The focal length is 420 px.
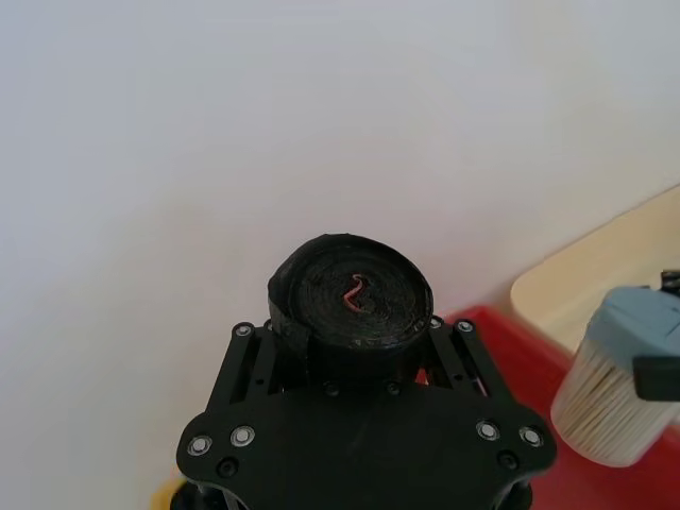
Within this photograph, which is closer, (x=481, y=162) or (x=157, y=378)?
(x=157, y=378)

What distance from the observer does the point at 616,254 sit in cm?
53.0

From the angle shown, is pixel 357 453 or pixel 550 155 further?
pixel 550 155

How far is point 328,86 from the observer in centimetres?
29.8

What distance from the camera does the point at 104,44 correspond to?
0.229m

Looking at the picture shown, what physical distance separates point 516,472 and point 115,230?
0.829 ft

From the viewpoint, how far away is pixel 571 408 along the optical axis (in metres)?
0.211

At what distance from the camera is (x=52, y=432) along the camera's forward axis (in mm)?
276

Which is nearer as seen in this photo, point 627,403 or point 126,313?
point 627,403

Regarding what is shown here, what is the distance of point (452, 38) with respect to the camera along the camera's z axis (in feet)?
1.096

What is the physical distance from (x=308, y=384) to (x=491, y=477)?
59 mm

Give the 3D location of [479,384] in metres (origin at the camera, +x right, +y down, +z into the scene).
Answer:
(0.045, 0.041, 0.134)

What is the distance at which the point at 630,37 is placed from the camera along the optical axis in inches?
16.70

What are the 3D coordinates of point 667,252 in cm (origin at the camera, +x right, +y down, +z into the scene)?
(43.1, -0.5, 54.3)

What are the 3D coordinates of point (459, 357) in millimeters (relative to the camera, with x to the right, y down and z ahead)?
(42, 35, 145)

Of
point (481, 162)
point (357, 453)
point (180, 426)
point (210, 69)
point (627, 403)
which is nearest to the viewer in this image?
point (357, 453)

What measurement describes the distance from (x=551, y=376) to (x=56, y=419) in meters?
0.396

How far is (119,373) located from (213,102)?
0.194m

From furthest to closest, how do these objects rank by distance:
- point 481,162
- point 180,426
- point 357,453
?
point 481,162, point 180,426, point 357,453

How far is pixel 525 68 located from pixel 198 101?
0.965 ft

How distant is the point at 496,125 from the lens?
0.386 meters

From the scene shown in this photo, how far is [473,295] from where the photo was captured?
451mm

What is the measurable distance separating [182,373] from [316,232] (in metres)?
0.146
